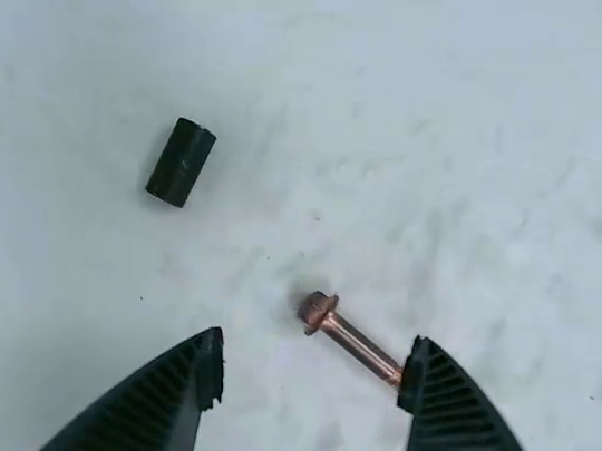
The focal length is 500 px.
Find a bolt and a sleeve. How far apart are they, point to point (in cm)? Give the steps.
Bolt: pixel (353, 339), depth ≈ 22.3 cm
Sleeve: pixel (181, 162), depth ≈ 22.2 cm
Gap in the image plane ≈ 11.0 cm
Depth gap = 22.3 - 22.2 = 0.1 cm
Distance = √(gap in the image plane² + depth gap²) = √(11.0² + 0.1²) = 11.0 cm
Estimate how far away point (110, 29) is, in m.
0.231
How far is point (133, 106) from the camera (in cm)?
23.3
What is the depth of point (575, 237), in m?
0.223
